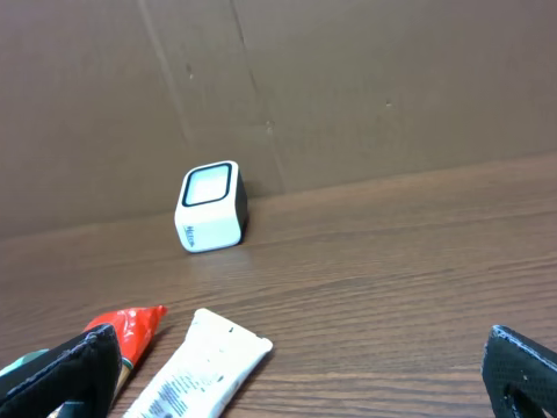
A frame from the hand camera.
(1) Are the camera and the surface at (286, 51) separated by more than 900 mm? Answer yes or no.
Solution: no
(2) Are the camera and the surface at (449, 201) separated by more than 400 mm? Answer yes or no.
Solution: yes
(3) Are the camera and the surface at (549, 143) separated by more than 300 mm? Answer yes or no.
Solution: yes
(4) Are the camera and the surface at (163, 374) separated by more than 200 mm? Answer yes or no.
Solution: yes
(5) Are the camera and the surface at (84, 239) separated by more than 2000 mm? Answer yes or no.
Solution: no
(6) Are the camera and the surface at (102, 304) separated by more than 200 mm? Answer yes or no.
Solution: yes
